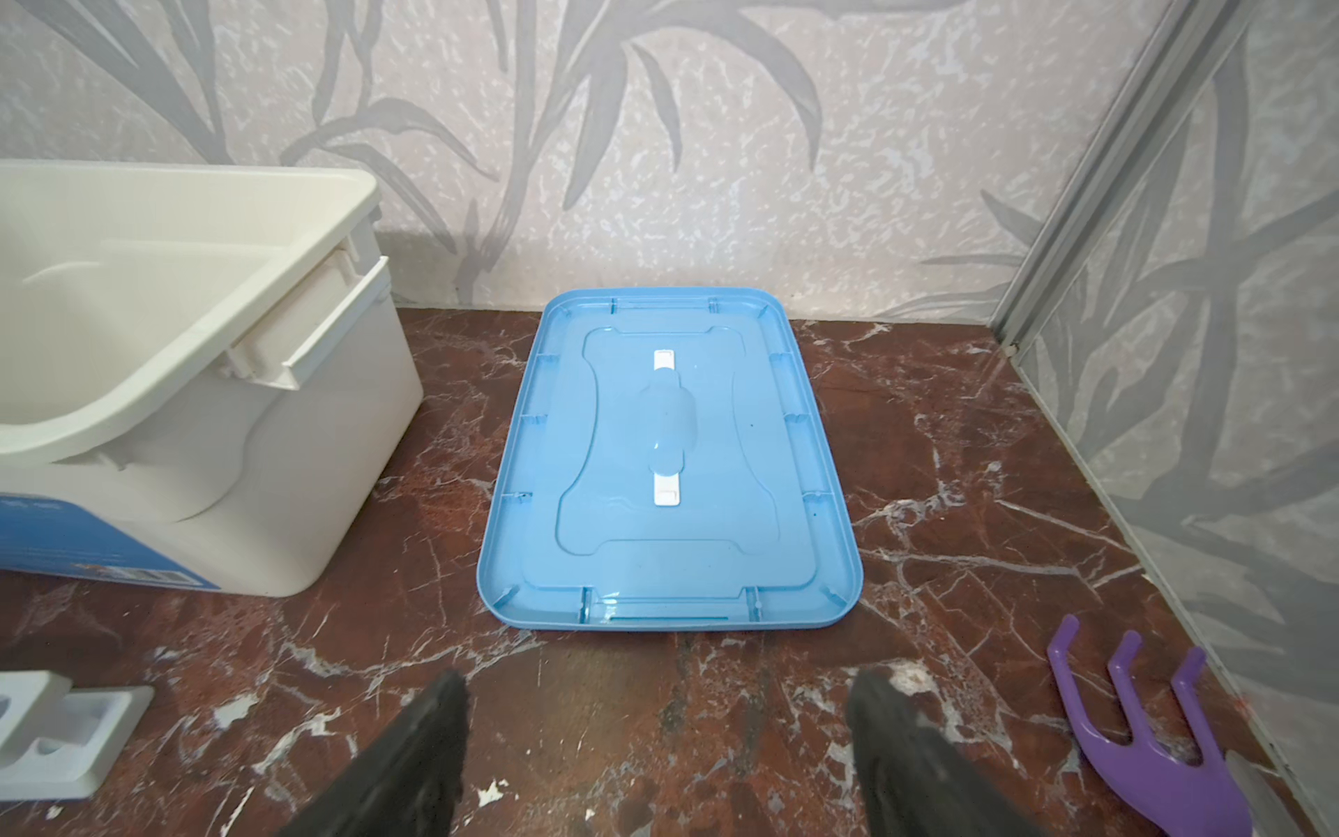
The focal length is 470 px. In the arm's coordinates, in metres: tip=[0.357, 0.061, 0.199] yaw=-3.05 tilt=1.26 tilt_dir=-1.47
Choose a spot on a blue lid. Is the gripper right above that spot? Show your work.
Blue lid: at (674, 464)
Spot straight below the gripper: (659, 835)
Gap right in the picture ≈ 0.015 m
Gap up in the picture ≈ 0.207 m
Picture right, in the arm's axes = (cos(yaw), sin(yaw)) = (cos(-3.05), sin(-3.05)) = (-0.996, -0.091)
Picture up, in the arm's axes = (-sin(yaw), cos(yaw)) = (0.091, -0.996)
Move = gap right × picture right + gap up × picture up = 0.015 × (-0.996, -0.091) + 0.207 × (0.091, -0.996) = (0.004, -0.208) m
Target = tip + move = (0.357, 0.061) + (0.004, -0.208) = (0.361, -0.147) m
Distance to move = √(0.004² + (-0.208)²) = 0.208 m
Lined up (within 0.02 m)? 0.208 ≥ 0.02, so no
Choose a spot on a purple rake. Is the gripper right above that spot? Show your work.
Purple rake: at (1144, 740)
Spot straight below the gripper: (659, 835)
Gap right in the picture ≈ 0.256 m
Gap up in the picture ≈ 0.033 m
Picture right, in the arm's axes = (cos(yaw), sin(yaw)) = (cos(-3.05), sin(-3.05)) = (-0.996, -0.091)
Picture up, in the arm's axes = (-sin(yaw), cos(yaw)) = (0.091, -0.996)
Move = gap right × picture right + gap up × picture up = 0.256 × (-0.996, -0.091) + 0.033 × (0.091, -0.996) = (-0.252, -0.056) m
Target = tip + move = (0.357, 0.061) + (-0.252, -0.056) = (0.105, 0.005) m
Distance to move = √((-0.252)² + (-0.056)²) = 0.258 m
Lined up (within 0.02 m)? 0.258 ≥ 0.02, so no
